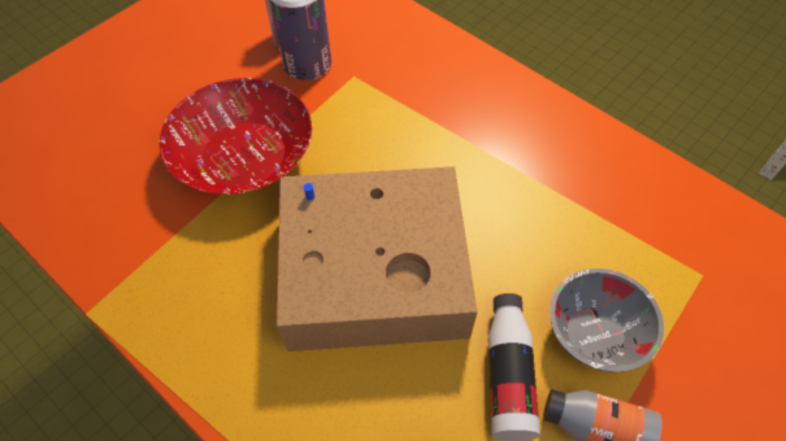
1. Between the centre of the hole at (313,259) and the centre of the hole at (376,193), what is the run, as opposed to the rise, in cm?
10.1 cm
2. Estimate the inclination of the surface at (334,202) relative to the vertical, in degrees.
90 degrees
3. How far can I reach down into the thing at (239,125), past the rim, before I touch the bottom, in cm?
3.8 cm
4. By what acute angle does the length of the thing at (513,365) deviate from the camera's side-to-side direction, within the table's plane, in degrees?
88 degrees
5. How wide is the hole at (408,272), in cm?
4.4 cm
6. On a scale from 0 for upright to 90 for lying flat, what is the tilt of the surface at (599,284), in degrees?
28 degrees
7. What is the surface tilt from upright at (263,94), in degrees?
43 degrees
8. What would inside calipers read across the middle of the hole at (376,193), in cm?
1.4 cm
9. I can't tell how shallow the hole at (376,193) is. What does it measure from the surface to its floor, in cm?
1.7 cm
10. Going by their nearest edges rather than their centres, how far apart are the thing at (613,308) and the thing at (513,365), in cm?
2.1 cm
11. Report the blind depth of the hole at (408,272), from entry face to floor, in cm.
1.6 cm
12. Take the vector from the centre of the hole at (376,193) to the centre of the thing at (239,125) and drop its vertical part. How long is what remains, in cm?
19.4 cm
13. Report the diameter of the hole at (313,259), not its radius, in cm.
2.1 cm
